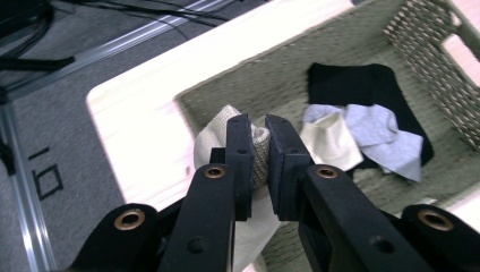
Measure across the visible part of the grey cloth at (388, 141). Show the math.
Real span ~ 15.6 cm
Endpoints: (330, 105), (420, 161)
Span in pixels = sqrt((420 - 330)**2 + (161 - 105)**2) = 106 px
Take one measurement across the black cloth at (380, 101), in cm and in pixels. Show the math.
Real span ~ 19.3 cm
Endpoints: (312, 65), (418, 122)
Span in pixels = sqrt((418 - 312)**2 + (122 - 65)**2) = 120 px
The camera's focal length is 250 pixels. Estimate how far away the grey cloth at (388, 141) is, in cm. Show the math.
Depth = focal length * real span / span in pixels = 250 * 15.6 / 106 = 36.8 cm
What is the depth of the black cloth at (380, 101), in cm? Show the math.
Depth = focal length * real span / span in pixels = 250 * 19.3 / 120 = 40.2 cm
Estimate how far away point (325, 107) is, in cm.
40.3
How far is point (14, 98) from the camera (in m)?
1.167
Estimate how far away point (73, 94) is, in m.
1.158
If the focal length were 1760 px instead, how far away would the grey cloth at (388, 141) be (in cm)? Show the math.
Depth = focal length * real span / span in pixels = 1760 * 15.6 / 106 = 259.0 cm
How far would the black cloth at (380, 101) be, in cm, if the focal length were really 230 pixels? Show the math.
Depth = focal length * real span / span in pixels = 230 * 19.3 / 120 = 37.0 cm
